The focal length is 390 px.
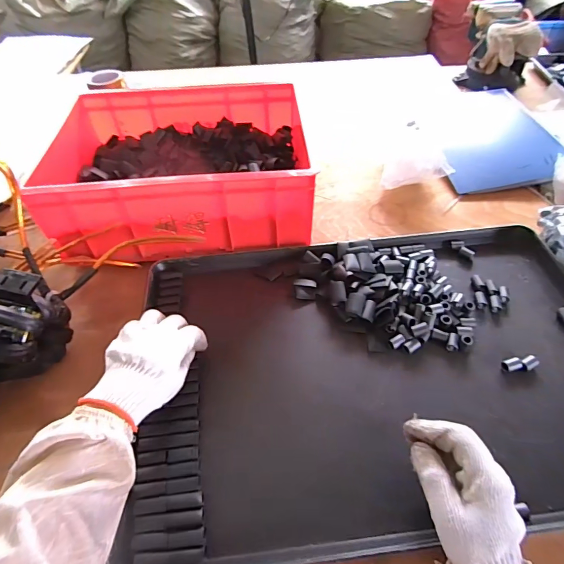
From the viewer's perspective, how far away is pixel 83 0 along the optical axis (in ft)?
6.546

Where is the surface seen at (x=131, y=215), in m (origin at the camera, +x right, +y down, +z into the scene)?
(-0.213, -0.095, 0.556)

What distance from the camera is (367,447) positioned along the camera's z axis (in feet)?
1.448

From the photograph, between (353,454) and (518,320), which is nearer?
(353,454)

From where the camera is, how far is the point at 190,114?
0.720 meters

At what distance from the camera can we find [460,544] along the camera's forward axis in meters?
0.309

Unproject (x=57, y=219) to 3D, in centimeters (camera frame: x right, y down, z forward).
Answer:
(-31.0, -8.6, 54.1)

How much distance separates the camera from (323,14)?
217.4 centimetres

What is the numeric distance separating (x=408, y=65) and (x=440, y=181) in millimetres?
557

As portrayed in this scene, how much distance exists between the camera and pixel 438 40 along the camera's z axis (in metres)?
2.226

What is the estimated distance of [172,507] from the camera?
1.264 feet

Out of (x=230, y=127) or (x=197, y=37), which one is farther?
(x=197, y=37)

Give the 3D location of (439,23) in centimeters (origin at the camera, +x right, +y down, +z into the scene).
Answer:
(87.2, -143.2, 217.3)

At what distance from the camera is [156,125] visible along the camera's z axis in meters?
0.721

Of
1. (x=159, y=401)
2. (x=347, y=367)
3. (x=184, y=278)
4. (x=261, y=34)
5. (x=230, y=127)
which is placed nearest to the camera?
(x=159, y=401)

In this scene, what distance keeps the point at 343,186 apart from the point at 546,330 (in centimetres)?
40.4

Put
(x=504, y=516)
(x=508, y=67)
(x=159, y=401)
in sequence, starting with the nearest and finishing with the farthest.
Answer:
(x=504, y=516), (x=159, y=401), (x=508, y=67)

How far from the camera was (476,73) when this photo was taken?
1.027m

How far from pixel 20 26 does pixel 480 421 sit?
2.575 metres

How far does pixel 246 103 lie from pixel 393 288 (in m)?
0.441

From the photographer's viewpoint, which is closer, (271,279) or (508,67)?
(271,279)

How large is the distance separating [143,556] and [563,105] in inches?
45.87

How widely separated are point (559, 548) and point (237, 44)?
97.58 inches
